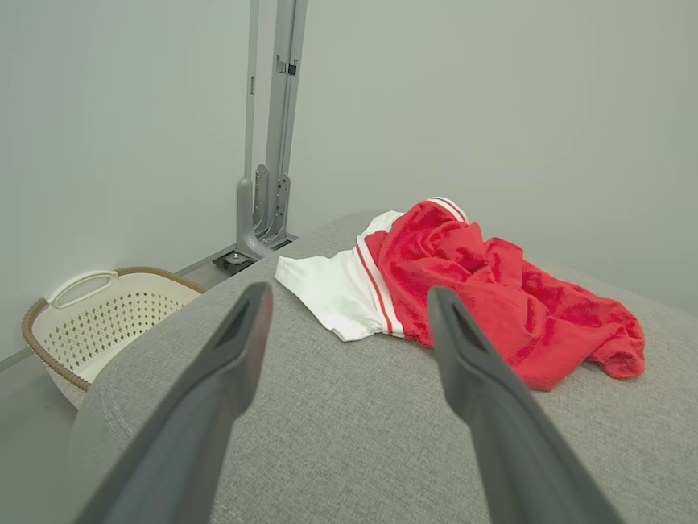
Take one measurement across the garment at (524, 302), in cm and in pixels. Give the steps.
True size: about 27.7 cm
Opposite edges: (336, 254), (643, 333)
Apparent size = sqrt((643 - 336)^2 + (333 - 254)^2) = 317 px
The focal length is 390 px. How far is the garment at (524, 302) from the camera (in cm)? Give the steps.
Distance from the camera = focal length * true size / apparent size = 390 * 27.7 / 317 = 34.1 cm
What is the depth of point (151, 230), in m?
0.691
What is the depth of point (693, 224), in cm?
58.7
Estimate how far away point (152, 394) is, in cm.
25.3
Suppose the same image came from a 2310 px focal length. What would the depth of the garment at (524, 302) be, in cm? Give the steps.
Distance from the camera = focal length * true size / apparent size = 2310 * 27.7 / 317 = 201.9 cm
